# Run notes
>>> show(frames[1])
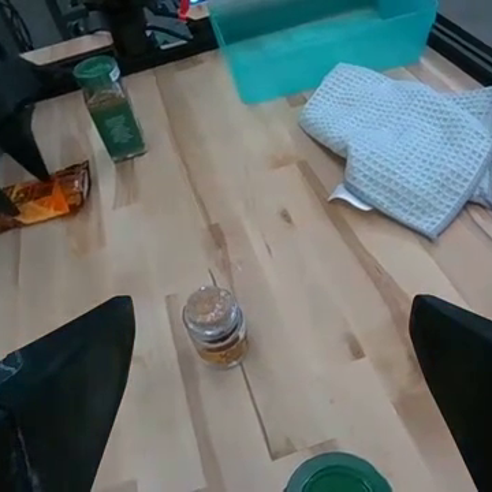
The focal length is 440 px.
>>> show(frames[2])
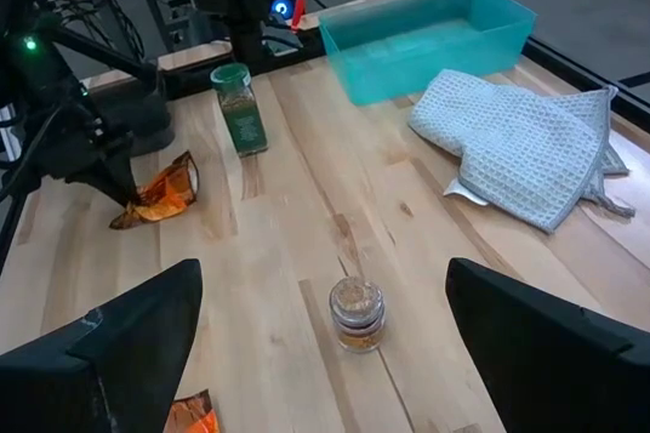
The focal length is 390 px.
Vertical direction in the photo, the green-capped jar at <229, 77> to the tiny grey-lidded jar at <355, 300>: down.
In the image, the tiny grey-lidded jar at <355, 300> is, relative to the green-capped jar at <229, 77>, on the right.
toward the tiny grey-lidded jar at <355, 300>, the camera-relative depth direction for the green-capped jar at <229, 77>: closer
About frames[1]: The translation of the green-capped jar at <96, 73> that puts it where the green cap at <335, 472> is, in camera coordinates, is 18.5 cm right, 26.4 cm down and 26.8 cm back.
